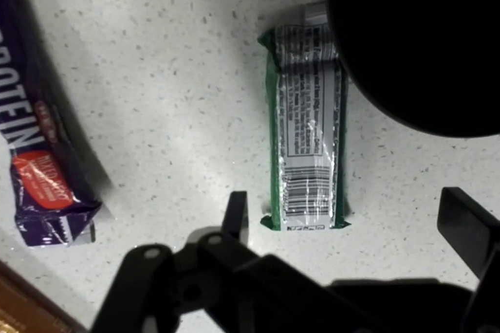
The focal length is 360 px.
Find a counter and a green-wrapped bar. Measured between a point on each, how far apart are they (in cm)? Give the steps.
Counter: pixel (181, 89), depth ≈ 19.8 cm
Green-wrapped bar: pixel (307, 137), depth ≈ 18.8 cm
Offset across the image ≈ 7.5 cm
Depth offset = 19.8 - 18.8 = 1.0 cm
Total distance = sqrt(offset across the image^2 + depth offset^2) = sqrt(7.5^2 + 1.0^2) = 7.6 cm
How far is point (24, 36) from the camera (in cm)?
17.5
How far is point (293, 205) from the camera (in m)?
0.205
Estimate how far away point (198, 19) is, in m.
0.184
